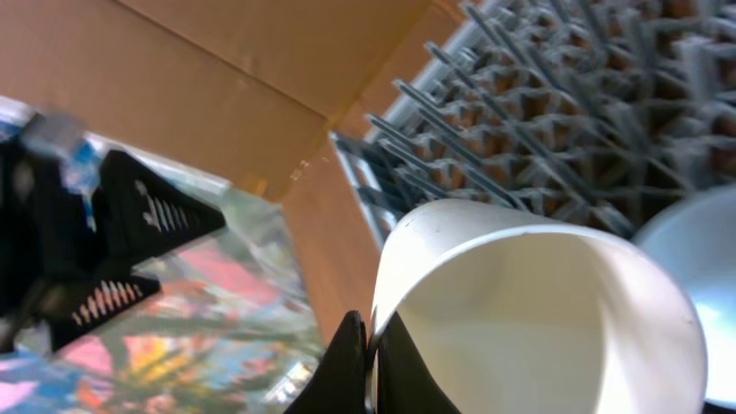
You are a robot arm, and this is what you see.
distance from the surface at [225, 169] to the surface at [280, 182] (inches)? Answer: Straight line: 4.2 in.
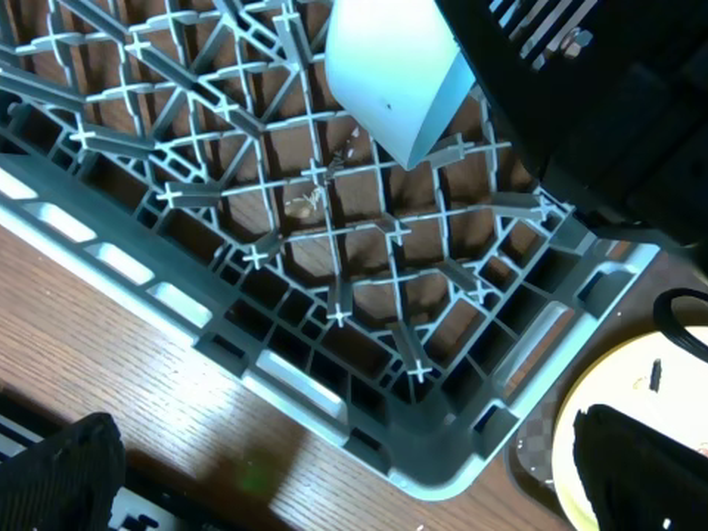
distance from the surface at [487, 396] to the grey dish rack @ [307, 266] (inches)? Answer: Straight line: 5.7 in.
